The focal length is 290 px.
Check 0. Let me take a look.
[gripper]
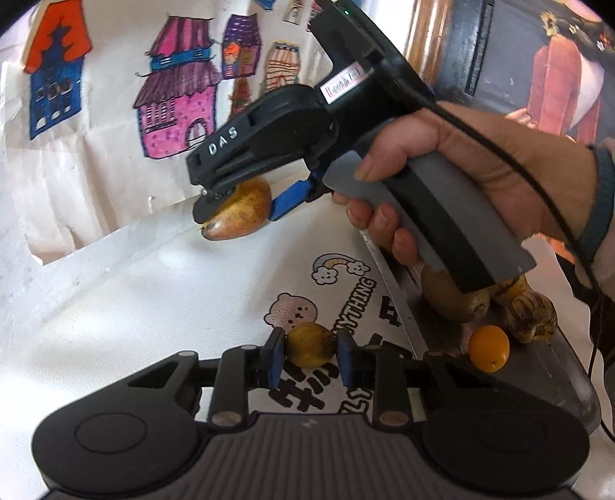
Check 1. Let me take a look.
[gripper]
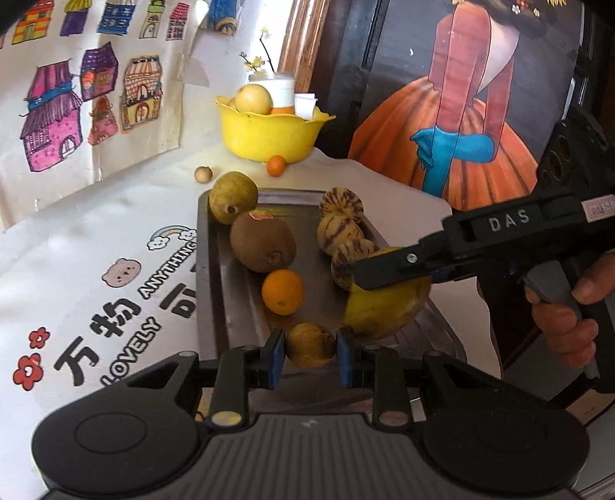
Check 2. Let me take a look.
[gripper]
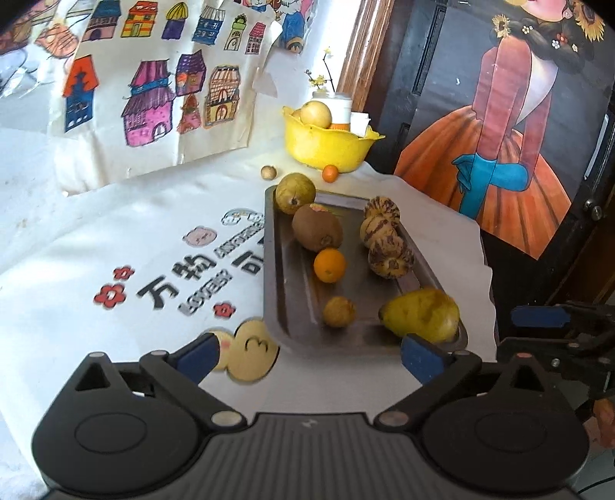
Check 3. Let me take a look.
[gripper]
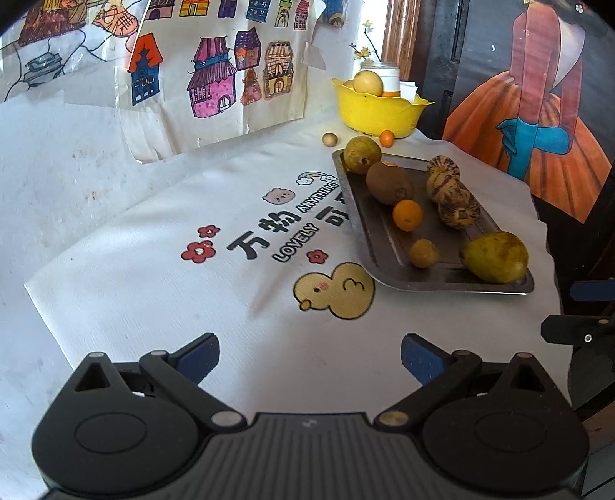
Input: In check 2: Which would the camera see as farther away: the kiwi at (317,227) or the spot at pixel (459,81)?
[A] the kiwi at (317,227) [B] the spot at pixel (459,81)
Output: B
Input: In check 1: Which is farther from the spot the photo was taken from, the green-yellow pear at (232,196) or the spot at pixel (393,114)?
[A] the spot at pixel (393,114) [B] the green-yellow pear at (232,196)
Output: A
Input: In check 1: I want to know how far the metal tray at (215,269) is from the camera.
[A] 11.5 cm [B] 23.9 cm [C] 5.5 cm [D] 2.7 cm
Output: B
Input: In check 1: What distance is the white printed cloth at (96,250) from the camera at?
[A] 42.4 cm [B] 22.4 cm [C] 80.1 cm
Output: B
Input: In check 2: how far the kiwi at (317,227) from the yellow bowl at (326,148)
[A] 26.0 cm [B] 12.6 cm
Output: A
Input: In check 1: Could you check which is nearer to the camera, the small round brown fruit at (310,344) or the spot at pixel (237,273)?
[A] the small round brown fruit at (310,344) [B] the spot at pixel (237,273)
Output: A
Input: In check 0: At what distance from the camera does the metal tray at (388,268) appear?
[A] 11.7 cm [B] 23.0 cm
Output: B
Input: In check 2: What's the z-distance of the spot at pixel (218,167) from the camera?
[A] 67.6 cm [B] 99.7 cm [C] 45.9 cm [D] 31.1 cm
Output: C
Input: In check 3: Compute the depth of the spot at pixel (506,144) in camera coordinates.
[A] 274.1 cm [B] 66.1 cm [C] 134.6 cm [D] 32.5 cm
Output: B
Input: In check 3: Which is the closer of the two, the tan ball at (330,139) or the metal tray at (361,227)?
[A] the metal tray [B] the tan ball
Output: A
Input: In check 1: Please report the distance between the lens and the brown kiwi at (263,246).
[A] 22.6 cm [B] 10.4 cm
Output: A
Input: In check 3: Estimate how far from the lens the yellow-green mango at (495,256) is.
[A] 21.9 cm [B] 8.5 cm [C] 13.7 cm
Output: A
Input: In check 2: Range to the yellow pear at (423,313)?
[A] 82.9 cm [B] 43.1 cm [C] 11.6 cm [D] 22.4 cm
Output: D
